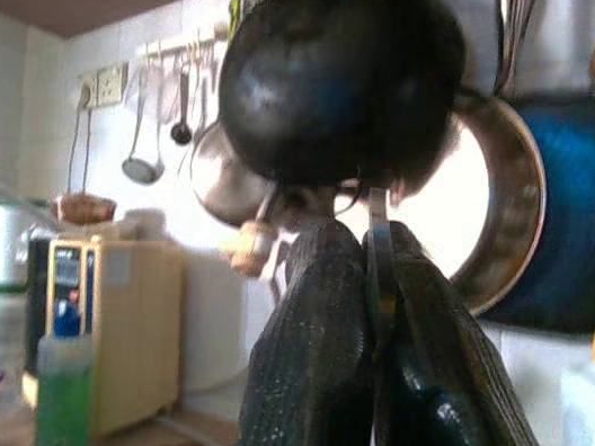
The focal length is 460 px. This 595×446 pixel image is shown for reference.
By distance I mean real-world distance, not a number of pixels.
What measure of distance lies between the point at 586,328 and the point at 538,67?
29.1 cm

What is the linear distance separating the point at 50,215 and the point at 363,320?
2.827ft

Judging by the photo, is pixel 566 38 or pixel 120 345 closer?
pixel 566 38

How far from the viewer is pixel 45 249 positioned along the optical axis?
740 millimetres

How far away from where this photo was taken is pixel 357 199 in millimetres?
550

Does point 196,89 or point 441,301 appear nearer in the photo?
point 441,301

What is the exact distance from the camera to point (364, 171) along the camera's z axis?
0.497m

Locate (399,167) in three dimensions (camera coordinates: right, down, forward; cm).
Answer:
(11.2, -6.1, 49.1)

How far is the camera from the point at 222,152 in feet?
2.032

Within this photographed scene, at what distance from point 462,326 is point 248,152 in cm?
48.0

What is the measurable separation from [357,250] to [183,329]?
761 mm

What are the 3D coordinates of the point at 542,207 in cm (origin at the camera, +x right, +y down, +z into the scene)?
(24.3, -1.5, 43.7)

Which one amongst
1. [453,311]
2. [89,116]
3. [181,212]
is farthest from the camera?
[89,116]

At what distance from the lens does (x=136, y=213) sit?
0.881 metres

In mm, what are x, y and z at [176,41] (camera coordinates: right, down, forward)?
(-228, -345, 864)

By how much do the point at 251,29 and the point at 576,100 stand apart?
0.357 m

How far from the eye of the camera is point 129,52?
0.944m

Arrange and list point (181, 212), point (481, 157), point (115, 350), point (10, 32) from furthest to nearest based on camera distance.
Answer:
point (10, 32) > point (181, 212) > point (115, 350) > point (481, 157)

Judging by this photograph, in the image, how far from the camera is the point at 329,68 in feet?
1.464

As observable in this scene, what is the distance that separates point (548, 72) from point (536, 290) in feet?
0.806

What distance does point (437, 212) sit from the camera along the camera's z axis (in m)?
0.475

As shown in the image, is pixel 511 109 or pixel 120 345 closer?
pixel 511 109

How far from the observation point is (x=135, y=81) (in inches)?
36.34
